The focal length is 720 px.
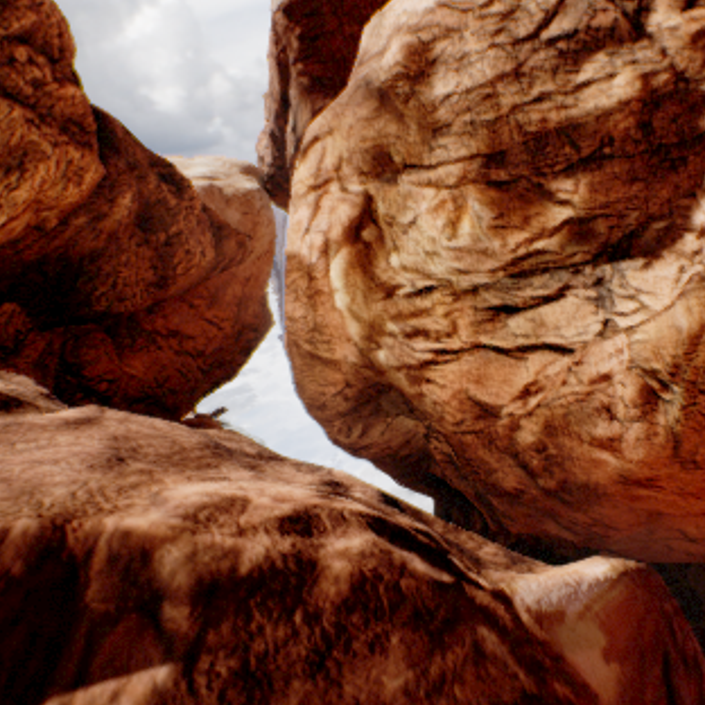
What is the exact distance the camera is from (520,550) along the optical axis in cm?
4411

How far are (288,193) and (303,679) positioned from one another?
167 feet

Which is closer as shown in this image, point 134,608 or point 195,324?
point 134,608

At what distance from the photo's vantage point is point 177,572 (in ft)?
15.8

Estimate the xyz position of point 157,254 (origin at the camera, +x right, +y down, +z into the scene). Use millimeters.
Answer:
(-9896, -4939, 38987)

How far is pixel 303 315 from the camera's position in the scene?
1079 inches

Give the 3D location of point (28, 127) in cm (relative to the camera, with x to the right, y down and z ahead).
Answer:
(-1263, -877, 3063)

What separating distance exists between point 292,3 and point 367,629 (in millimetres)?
48229

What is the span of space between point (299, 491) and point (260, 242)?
43.3 m

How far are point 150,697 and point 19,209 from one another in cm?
3075

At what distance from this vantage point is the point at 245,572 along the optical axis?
498cm

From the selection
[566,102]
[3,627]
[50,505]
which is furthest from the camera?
[566,102]

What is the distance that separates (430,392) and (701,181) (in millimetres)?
10479

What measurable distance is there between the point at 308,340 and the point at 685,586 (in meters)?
23.4

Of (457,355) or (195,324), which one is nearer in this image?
(457,355)

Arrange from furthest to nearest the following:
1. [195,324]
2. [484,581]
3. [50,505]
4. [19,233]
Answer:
[195,324] → [19,233] → [484,581] → [50,505]

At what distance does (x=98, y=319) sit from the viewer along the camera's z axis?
4014 cm

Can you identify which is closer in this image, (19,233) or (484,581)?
(484,581)

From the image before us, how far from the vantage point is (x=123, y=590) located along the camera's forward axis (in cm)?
465

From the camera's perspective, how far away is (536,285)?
2251 cm

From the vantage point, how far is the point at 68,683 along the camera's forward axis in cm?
431

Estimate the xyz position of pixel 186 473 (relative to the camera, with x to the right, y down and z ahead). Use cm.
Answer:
(-134, 102, 608)

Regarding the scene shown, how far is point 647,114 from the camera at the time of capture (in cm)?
2111
